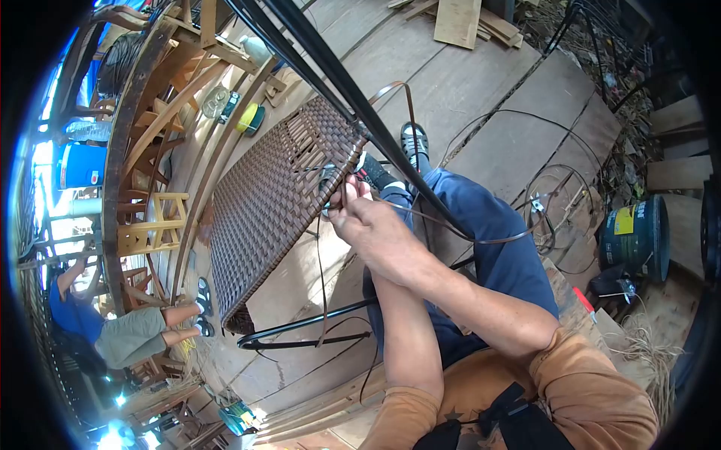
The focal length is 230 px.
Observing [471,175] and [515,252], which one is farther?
[471,175]

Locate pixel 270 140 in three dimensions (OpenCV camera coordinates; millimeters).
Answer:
(-199, -188, 416)

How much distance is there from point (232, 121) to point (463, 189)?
940 millimetres

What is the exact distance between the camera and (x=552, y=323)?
0.654 ft

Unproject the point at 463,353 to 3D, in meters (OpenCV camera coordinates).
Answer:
(0.186, 0.236, 0.374)

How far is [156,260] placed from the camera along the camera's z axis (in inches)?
64.09

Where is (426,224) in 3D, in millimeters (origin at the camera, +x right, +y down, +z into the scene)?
(200, -27, 765)

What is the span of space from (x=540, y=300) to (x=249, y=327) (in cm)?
55.4

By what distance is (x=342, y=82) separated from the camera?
12.0cm

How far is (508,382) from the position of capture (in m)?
0.234

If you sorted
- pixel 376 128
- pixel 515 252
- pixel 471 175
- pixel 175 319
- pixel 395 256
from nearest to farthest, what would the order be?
pixel 376 128 < pixel 395 256 < pixel 515 252 < pixel 471 175 < pixel 175 319

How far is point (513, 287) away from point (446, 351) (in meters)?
0.184

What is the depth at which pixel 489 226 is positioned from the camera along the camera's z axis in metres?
0.395

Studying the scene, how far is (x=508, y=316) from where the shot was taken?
0.202m

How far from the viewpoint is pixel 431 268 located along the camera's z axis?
0.209 metres

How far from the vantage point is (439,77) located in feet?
2.290

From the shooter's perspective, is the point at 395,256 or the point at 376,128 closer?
the point at 376,128

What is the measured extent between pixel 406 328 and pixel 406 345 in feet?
0.079

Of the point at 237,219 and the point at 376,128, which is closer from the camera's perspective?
the point at 376,128

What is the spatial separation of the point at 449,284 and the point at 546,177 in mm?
760

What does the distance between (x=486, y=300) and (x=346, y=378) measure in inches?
41.07

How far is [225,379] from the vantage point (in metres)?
1.413

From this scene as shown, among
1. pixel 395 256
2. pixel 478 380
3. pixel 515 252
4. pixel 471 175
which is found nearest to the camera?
pixel 395 256
